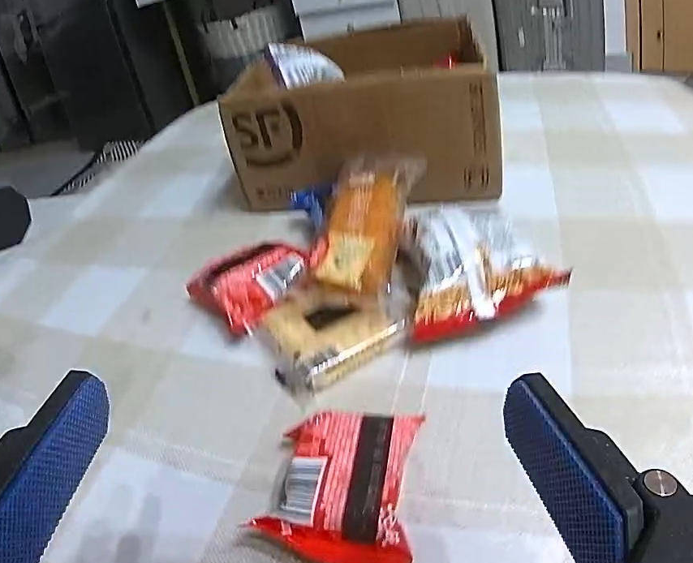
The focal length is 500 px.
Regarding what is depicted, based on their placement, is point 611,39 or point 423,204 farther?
point 611,39

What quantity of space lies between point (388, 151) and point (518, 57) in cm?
133.8

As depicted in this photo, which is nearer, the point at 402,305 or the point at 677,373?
the point at 677,373

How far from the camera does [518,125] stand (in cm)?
44.6

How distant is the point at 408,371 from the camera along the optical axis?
25.0 cm

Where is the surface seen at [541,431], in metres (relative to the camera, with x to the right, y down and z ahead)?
(0.039, 0.030, 0.091)

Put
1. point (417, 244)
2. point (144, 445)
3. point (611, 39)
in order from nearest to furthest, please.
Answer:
point (144, 445)
point (417, 244)
point (611, 39)

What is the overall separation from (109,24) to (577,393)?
6.801 feet

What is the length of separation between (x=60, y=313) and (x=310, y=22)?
148.5cm

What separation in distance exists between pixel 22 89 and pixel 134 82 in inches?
34.19

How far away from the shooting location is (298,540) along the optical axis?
175 millimetres

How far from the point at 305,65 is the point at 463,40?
159 mm

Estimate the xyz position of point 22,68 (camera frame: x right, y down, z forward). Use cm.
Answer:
(-163.1, -105.8, 195.9)

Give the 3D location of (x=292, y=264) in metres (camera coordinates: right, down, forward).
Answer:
(-0.033, -0.010, 0.303)

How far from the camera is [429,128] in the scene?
32.4cm

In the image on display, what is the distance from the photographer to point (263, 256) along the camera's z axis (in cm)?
30.8

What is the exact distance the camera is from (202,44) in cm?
175.5

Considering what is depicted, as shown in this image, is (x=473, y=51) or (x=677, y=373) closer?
(x=677, y=373)

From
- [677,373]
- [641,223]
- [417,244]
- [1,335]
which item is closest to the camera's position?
[677,373]

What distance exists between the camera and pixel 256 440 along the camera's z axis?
0.232 meters

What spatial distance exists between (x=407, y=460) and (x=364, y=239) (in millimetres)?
117

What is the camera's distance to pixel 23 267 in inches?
16.37

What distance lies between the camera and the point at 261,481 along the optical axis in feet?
0.702
